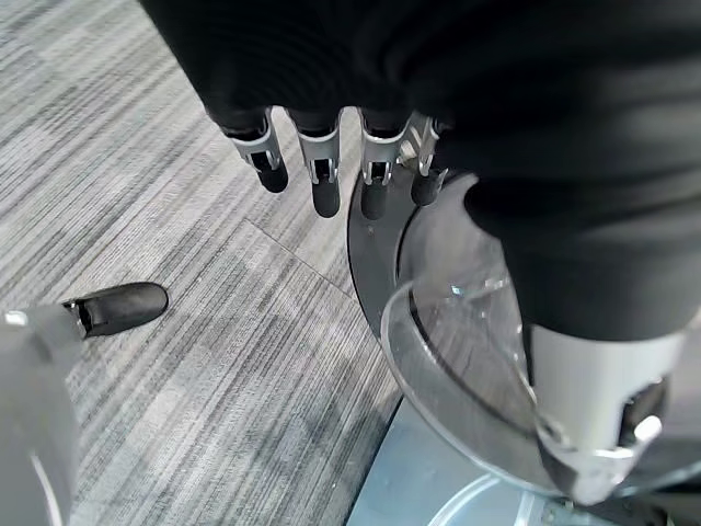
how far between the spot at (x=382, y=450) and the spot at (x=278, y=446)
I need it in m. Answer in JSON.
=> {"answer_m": 0.177}
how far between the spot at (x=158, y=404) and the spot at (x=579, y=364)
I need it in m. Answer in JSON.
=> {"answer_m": 0.564}
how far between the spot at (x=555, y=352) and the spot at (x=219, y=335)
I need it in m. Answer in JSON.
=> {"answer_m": 0.544}
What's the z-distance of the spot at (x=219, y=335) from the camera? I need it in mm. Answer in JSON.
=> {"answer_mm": 540}
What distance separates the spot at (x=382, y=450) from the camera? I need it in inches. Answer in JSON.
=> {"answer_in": 23.0}
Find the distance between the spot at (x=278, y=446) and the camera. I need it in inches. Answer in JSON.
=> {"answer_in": 21.9}
